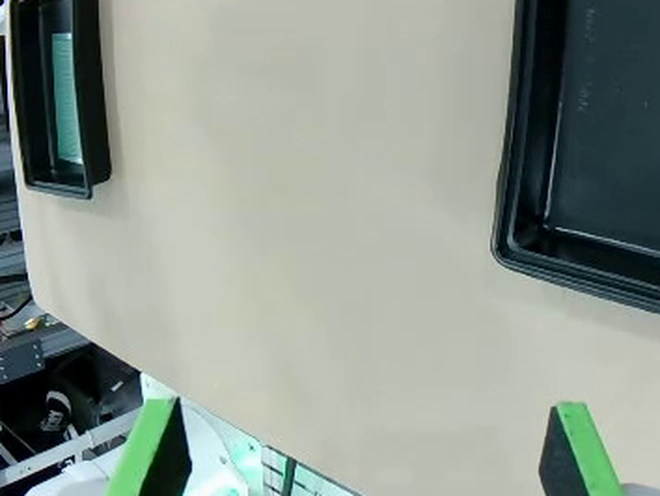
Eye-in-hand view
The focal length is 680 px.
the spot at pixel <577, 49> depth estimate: 263 mm
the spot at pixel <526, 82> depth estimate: 254 mm
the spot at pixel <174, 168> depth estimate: 481 mm
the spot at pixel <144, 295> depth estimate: 555 mm
